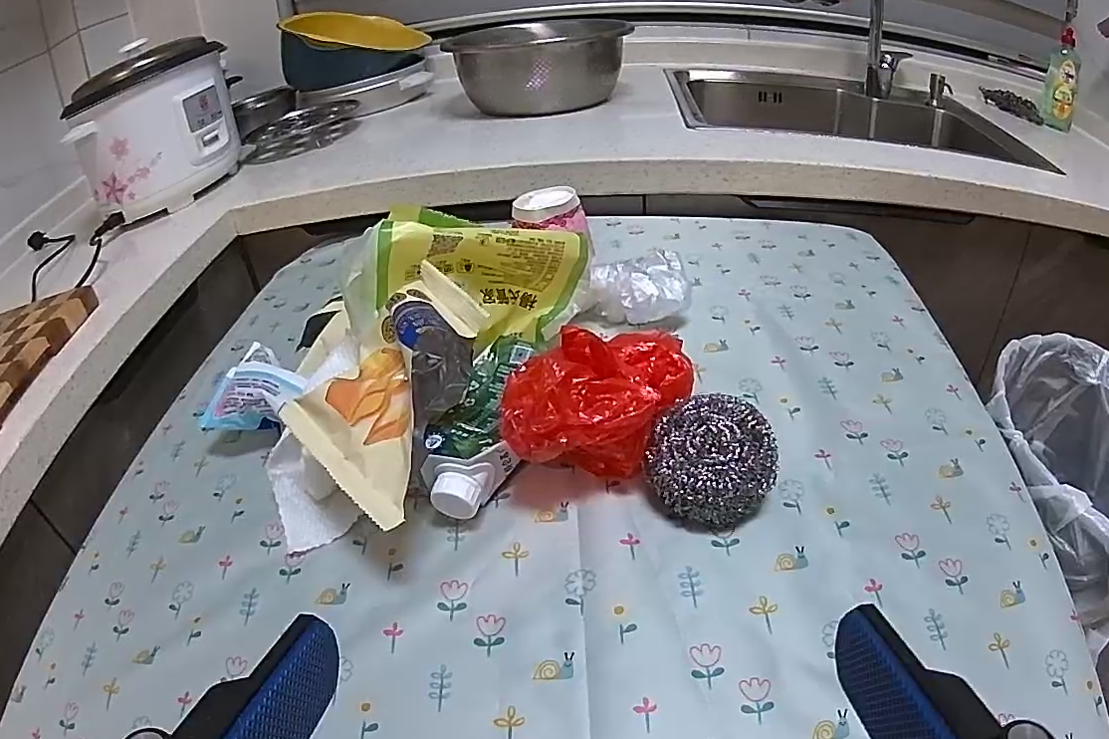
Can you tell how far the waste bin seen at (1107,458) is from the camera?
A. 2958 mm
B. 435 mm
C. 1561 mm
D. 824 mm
B.
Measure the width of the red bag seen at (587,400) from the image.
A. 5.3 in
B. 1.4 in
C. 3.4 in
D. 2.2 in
C.
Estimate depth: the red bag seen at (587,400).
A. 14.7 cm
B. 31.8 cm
B.
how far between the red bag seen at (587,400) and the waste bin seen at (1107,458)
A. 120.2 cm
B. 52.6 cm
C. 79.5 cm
B.
